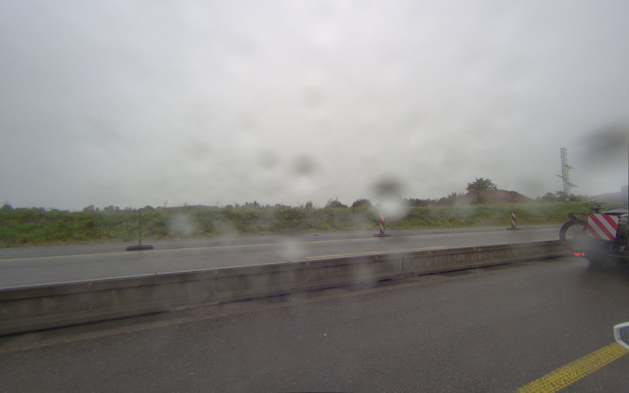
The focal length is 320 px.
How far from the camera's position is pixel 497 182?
834 inches

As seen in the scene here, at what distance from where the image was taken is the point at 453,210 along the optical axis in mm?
31713

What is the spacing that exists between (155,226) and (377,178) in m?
11.6

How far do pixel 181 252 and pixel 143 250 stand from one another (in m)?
2.09

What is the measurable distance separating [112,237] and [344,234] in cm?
1082

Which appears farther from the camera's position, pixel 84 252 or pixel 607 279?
pixel 84 252

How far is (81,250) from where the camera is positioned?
10044mm

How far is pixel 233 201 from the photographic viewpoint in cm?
2449

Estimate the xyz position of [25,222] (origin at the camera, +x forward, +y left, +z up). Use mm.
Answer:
(15619, 14116, -1110)

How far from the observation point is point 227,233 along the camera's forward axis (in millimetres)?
17343

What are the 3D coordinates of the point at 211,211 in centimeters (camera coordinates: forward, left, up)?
(2076, 678, -76)

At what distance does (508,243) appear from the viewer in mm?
8272

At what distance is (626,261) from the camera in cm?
574

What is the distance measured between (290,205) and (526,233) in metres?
18.6

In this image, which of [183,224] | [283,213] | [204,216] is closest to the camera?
[183,224]

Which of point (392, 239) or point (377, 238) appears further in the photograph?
point (377, 238)

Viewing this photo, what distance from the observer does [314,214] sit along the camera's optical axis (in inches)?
932

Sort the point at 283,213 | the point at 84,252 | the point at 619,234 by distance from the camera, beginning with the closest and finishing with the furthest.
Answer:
the point at 619,234 < the point at 84,252 < the point at 283,213

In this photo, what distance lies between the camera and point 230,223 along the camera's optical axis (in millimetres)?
19971

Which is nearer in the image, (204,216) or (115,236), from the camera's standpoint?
(115,236)

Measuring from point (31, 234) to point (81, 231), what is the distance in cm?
207

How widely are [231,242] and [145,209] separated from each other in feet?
41.6

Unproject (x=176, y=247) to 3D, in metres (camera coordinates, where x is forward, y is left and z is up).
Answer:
(10.54, 4.60, -1.54)
